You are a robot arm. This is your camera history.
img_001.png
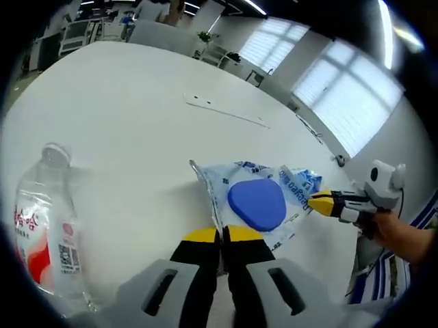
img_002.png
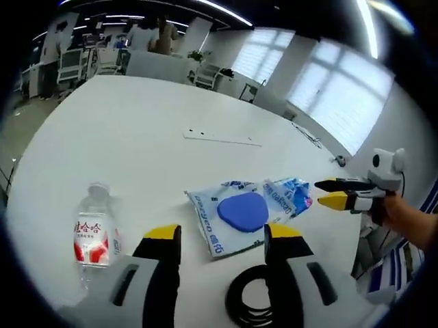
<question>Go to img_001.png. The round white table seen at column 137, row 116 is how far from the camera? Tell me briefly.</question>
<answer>Maybe 0.174 metres.</answer>
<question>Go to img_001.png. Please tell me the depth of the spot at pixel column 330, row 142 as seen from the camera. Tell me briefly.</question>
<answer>Depth: 1.848 metres.</answer>
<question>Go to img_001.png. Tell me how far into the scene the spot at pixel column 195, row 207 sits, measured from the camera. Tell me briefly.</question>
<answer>Depth: 0.140 metres.</answer>
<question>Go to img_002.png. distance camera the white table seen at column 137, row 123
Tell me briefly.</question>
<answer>It's 0.313 metres away.</answer>
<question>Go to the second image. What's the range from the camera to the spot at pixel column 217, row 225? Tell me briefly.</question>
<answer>I'd estimate 0.207 metres.</answer>
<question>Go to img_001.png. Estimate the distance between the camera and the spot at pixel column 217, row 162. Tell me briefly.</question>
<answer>It's roughly 0.201 metres from the lens.</answer>
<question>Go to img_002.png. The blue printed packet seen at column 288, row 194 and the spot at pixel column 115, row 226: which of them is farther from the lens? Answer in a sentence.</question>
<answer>That would be the blue printed packet seen at column 288, row 194.</answer>
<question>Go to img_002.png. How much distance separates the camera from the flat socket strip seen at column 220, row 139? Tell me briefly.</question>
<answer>It's 0.423 metres away.</answer>
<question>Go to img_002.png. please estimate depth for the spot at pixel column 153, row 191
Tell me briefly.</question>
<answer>It's roughly 0.207 metres from the lens.</answer>
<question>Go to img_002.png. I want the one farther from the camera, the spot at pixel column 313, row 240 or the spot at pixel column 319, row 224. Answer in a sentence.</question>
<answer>The spot at pixel column 319, row 224 is the farther one.</answer>
